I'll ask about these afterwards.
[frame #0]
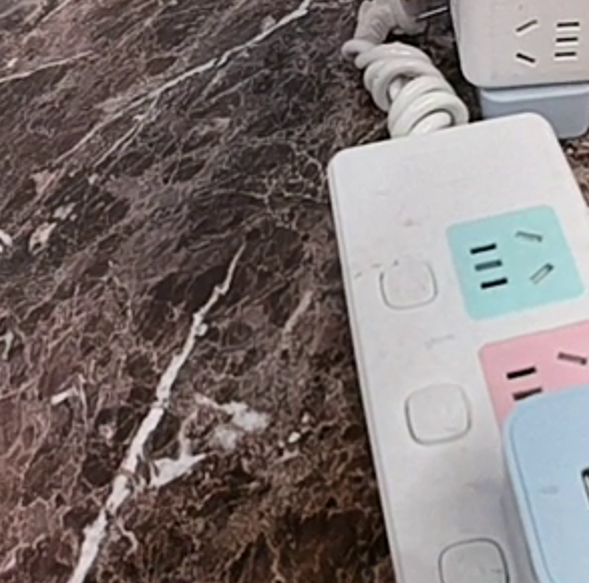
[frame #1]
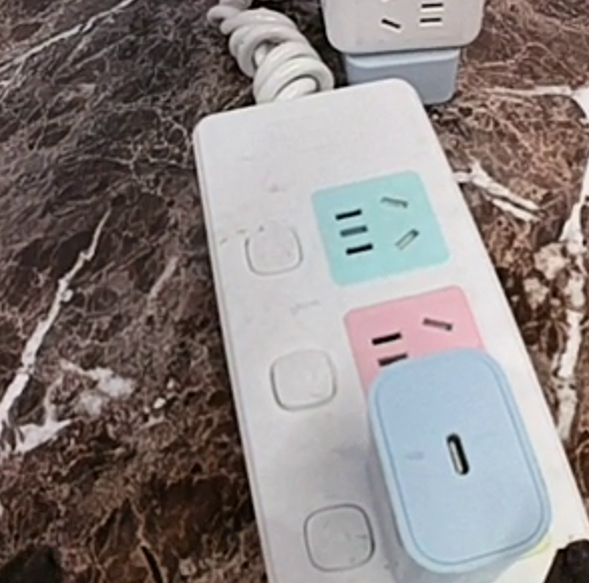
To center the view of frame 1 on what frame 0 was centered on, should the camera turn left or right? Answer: Left
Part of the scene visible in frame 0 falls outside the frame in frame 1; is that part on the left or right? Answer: Left
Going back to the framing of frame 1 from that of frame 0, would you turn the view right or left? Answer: Right
